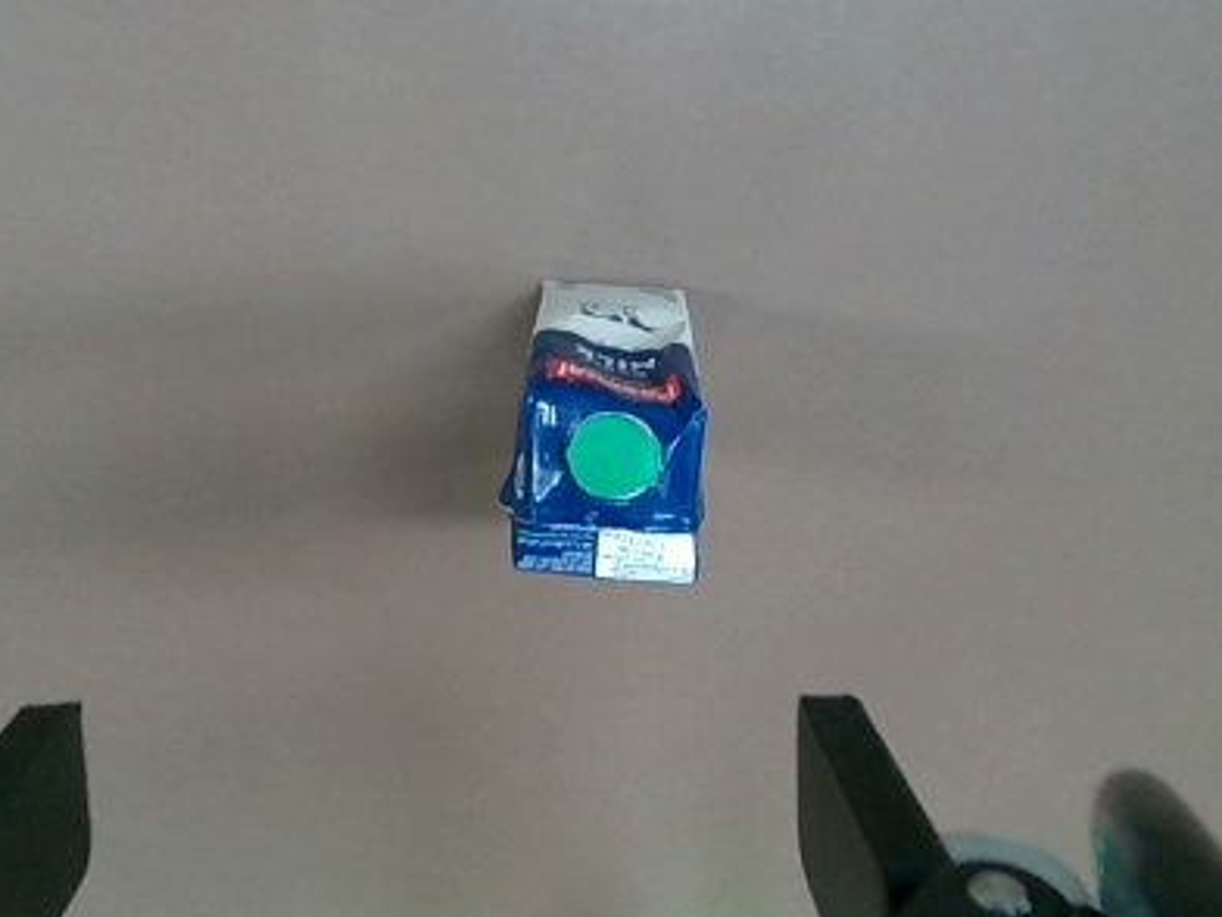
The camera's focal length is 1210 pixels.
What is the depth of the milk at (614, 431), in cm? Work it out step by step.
Physical size ≈ 6.9 cm
Opposite edges: (522, 426), (702, 436)
Size in the image = √((702 − 522)² + (436 − 426)²) = 180 px
Distance = focal length × physical size / size in the image = 1210 × 6.9 / 180 = 46.4 cm
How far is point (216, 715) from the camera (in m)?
0.696
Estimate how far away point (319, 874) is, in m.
0.711
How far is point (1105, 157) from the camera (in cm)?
62.9
